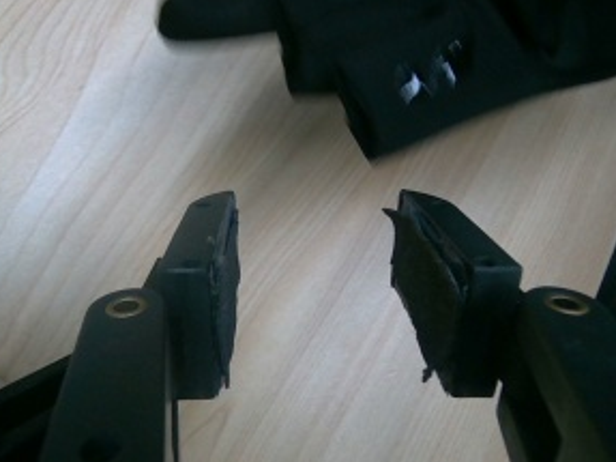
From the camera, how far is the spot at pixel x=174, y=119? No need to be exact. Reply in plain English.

Measured from the camera, the spot at pixel x=174, y=119 is 200 millimetres away.

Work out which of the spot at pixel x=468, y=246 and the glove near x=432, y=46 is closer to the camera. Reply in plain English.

Of the spot at pixel x=468, y=246 and the glove near x=432, y=46, the camera is closer to the spot at pixel x=468, y=246.

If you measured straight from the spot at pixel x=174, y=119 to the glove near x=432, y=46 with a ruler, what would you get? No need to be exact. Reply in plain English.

From the spot at pixel x=174, y=119 to the glove near x=432, y=46 it is 111 millimetres.

